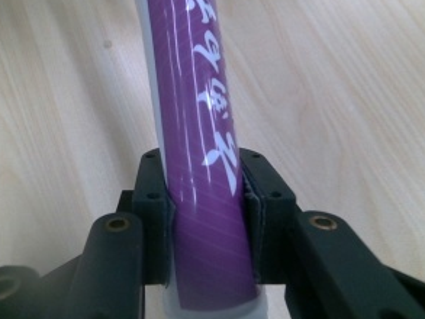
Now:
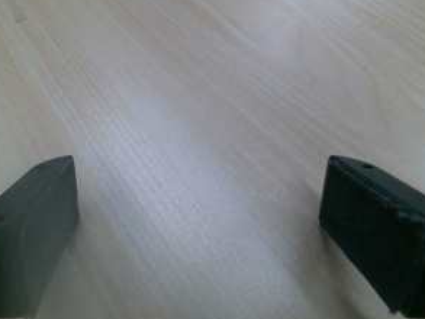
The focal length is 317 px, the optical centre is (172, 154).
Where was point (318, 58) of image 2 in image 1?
[311, 128]
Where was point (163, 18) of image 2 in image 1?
hidden
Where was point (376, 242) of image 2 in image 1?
on the gripper
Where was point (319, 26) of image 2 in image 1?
[321, 102]
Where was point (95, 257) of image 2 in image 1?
hidden
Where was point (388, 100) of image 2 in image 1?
[346, 172]
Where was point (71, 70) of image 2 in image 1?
[140, 98]
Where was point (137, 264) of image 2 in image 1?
hidden
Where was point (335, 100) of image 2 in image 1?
[312, 163]
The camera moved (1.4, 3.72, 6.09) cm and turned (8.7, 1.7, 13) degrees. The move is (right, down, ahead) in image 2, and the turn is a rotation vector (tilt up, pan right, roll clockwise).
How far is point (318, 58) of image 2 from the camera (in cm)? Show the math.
Match in image 1: (311, 128)
Lens distortion: small
With the camera's turn undone = (311, 128) rotated by (-8.7, -1.7, -13) degrees = (295, 147)
Parallax in y = 147 - 58 = 89 px
Pixels from centre = 147 - 154 = -7 px
Depth = (focal length * move down - pixels from centre * move ahead) / parallax = (317 * 3.72 - (-7) * 6.09) / 89 = (1179.24 - (-42.63)) / 89 = 1221.87 / 89 = 13.7 cm
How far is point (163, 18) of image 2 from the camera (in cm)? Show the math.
Match in image 1: hidden, so can't triangulate
Depth by eye: about 15.1 cm
